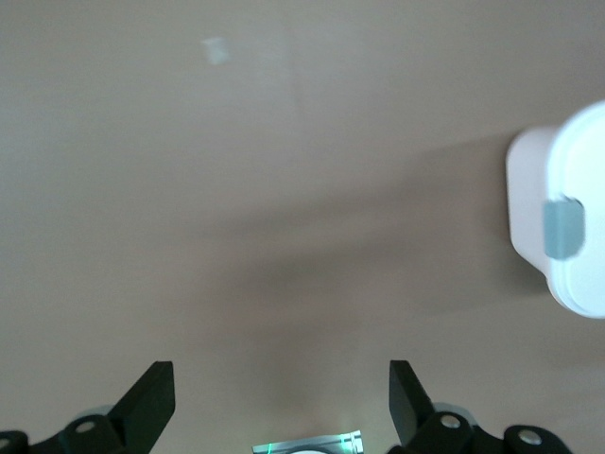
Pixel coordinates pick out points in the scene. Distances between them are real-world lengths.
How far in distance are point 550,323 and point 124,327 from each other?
0.680 m

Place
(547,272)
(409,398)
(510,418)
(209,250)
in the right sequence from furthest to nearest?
(510,418) > (209,250) > (547,272) > (409,398)

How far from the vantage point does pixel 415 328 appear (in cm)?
58.2

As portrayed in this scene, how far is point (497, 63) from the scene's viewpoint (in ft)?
1.550

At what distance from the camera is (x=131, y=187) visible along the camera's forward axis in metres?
0.511

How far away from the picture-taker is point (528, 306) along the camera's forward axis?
0.575 m

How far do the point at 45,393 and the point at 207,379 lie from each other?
0.890 ft

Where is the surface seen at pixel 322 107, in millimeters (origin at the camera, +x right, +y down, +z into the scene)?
(23, -164, 485)

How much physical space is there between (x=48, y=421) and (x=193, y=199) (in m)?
0.476

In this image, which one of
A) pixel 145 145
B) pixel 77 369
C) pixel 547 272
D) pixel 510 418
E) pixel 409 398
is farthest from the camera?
pixel 510 418

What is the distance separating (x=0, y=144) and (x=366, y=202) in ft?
1.659

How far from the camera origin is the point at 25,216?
1.706 feet

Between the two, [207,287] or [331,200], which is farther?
[207,287]

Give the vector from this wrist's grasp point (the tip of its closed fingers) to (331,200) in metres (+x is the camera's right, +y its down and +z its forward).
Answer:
(0.047, -0.105, 0.357)

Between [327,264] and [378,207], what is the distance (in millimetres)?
112

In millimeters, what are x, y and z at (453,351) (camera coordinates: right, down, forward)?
(242, 197, 597)

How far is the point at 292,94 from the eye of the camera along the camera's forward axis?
0.479 metres

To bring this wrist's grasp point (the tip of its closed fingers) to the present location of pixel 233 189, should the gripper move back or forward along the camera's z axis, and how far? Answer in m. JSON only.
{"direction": "forward", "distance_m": 0.350}

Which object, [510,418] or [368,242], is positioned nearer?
[368,242]

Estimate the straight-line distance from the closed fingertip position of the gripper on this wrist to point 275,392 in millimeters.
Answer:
498

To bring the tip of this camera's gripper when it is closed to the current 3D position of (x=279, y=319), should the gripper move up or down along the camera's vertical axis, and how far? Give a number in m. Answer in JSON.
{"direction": "down", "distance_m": 0.076}

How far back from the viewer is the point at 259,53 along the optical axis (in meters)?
0.465

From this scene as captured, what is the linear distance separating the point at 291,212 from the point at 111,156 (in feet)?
0.849

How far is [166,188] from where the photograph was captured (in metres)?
0.512

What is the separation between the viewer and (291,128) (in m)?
0.492

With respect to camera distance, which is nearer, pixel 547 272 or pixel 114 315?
pixel 547 272

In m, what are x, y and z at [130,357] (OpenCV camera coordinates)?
(-0.282, 0.204, 0.589)
